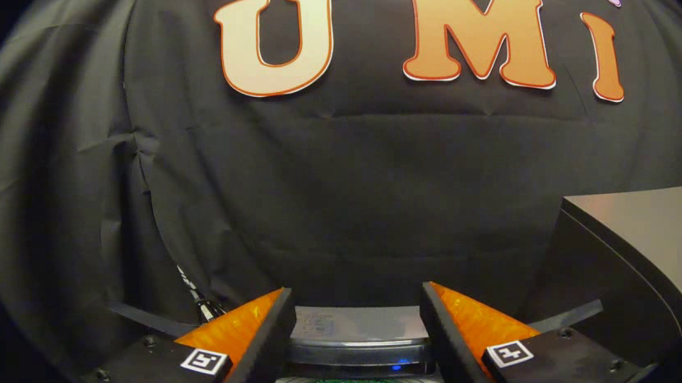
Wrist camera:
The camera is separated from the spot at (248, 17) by 18.2 in.
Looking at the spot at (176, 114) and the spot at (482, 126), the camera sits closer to the spot at (482, 126).
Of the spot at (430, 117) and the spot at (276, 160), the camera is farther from the spot at (276, 160).
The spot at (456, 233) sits 22.6 in from the camera.
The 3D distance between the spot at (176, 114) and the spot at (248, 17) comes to 13.7 in.
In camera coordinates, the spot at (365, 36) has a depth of 17.7 in.
